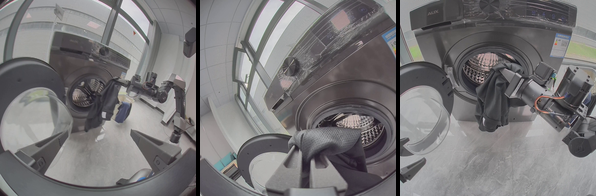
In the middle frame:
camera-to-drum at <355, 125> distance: 43.1 cm
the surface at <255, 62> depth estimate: 151.9 cm
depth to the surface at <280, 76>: 26.8 cm
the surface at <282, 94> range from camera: 27.8 cm
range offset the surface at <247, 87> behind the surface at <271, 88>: 204.9 cm
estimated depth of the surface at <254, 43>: 146.1 cm
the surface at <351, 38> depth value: 10.4 cm
